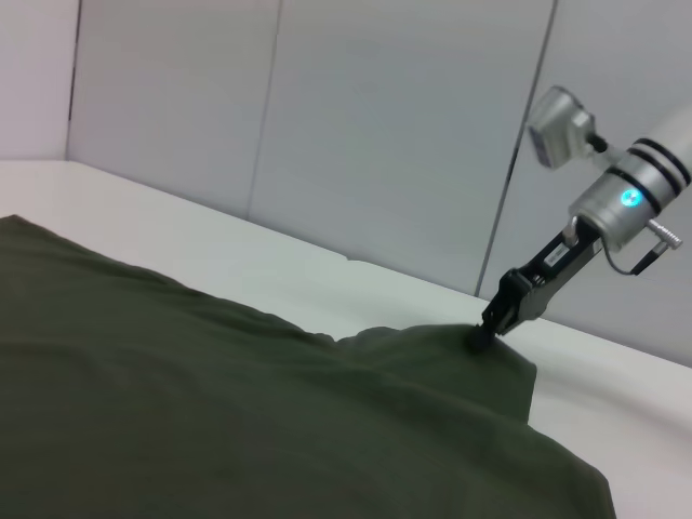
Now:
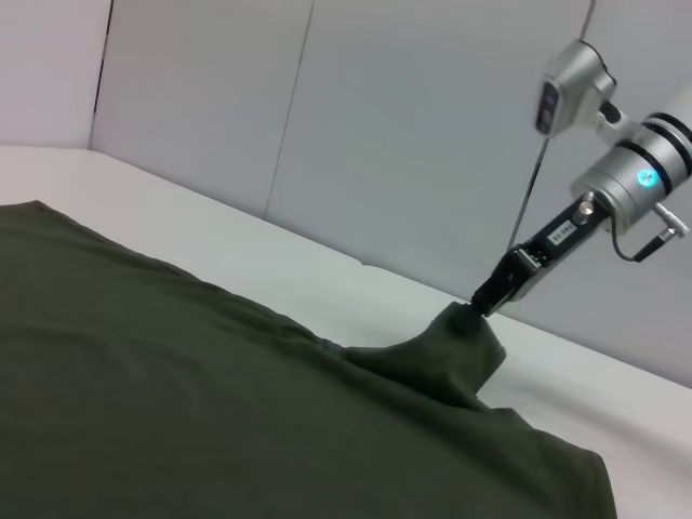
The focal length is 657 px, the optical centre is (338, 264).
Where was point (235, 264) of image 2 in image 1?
[220, 267]
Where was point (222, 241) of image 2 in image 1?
[205, 245]
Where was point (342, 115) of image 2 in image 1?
[319, 110]
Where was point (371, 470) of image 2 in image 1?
[367, 468]
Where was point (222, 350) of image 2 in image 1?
[211, 356]
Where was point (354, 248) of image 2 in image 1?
[338, 243]
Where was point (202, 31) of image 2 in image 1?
[173, 34]
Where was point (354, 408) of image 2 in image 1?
[347, 405]
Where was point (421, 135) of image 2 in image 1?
[399, 127]
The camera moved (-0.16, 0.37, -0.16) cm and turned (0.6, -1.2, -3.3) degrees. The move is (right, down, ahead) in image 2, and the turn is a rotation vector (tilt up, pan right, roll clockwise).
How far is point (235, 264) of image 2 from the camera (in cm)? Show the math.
Same point in image 1: (220, 267)
Lens distortion: small
With the camera's turn undone = (220, 267) rotated by (-0.6, 1.2, 3.3) degrees = (234, 267)
Shift in y = 267 - 264 = 3 px, too small to triangulate
Depth ~ 77.5 cm
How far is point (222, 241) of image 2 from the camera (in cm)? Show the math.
Same point in image 1: (205, 245)
Lens distortion: small
With the camera's turn undone = (205, 245) rotated by (-0.6, 1.2, 3.3) degrees = (220, 245)
Shift in y = 245 - 241 = 4 px, too small to triangulate
Depth ~ 85.8 cm
